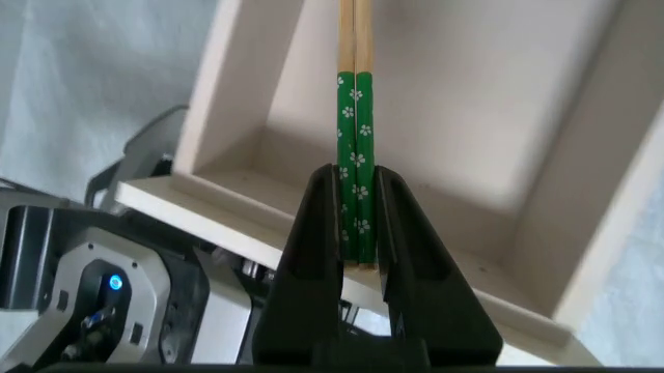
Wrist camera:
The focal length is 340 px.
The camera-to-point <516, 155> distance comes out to 39.2 centimeters.
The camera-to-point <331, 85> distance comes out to 41.3 centimeters.
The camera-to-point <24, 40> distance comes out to 88.1 centimeters.
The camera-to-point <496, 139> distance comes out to 39.4 centimeters.
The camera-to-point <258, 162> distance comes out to 44.1 centimeters.
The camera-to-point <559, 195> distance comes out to 32.0 centimeters.
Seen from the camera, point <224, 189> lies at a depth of 29.9 centimeters.
